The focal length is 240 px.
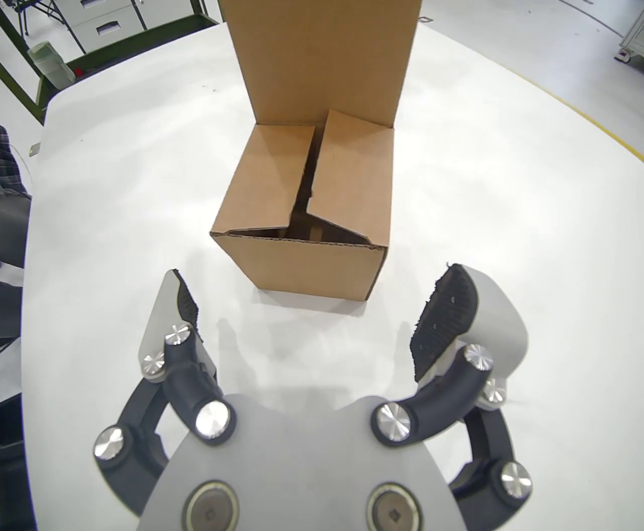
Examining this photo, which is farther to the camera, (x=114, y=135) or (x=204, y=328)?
(x=114, y=135)

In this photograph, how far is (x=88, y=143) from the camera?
29.6cm

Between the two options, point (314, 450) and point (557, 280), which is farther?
point (557, 280)

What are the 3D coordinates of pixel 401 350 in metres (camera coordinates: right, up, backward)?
(0.060, -0.061, -0.156)

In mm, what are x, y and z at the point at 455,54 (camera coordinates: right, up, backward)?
(199, 279, -303)

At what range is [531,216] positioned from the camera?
188 mm

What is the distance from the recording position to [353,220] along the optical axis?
10.3 cm

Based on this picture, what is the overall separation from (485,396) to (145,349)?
11.2 cm

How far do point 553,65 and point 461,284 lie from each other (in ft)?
8.18

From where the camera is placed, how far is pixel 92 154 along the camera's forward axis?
0.928 ft

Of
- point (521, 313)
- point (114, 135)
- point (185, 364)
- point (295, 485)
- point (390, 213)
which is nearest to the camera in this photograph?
point (295, 485)

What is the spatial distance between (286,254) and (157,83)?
1.322ft

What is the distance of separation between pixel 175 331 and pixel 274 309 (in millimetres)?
95

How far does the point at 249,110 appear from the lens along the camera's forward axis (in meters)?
0.29

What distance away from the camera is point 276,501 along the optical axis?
0.05m

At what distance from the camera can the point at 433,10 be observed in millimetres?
1951

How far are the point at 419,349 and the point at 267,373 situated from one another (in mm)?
104

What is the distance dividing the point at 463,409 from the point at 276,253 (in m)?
0.09

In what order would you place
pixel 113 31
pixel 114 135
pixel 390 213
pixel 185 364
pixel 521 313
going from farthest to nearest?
pixel 113 31 > pixel 114 135 > pixel 521 313 > pixel 390 213 > pixel 185 364

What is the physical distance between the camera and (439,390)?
0.06m

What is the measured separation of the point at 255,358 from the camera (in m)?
0.16

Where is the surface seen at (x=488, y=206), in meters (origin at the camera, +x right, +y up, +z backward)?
(0.151, 0.044, -0.196)

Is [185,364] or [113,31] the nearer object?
[185,364]
